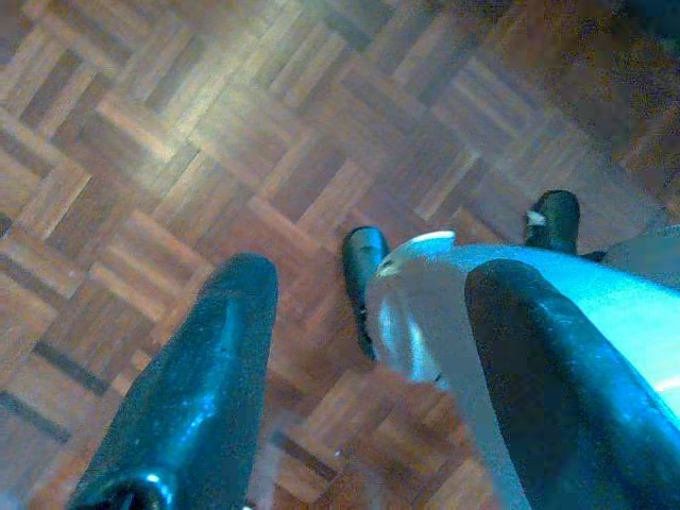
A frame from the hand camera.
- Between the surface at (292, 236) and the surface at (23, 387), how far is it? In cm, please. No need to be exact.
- 48 cm
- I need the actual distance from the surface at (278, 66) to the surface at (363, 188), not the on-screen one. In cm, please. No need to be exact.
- 21 cm
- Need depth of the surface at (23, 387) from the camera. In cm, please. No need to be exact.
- 67 cm
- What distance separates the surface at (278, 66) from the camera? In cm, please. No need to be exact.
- 62 cm
